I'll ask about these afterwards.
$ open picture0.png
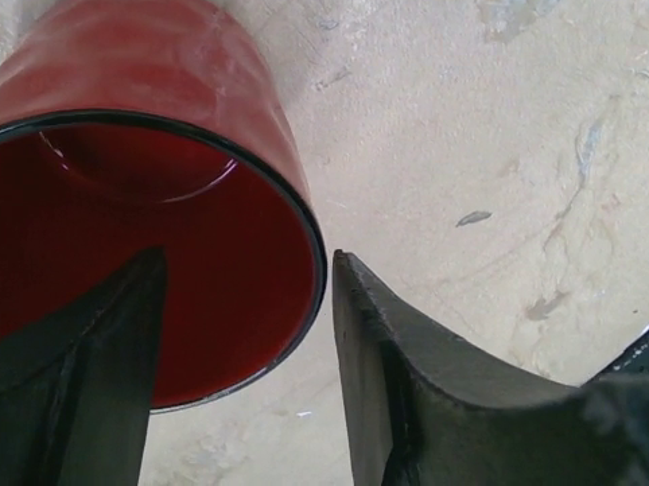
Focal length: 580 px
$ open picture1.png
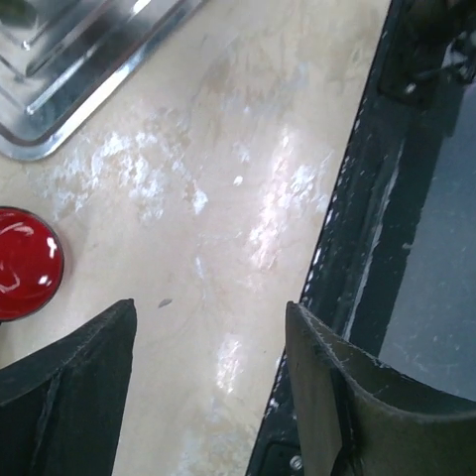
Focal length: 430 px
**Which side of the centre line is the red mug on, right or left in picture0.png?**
left

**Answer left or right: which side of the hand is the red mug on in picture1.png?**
left

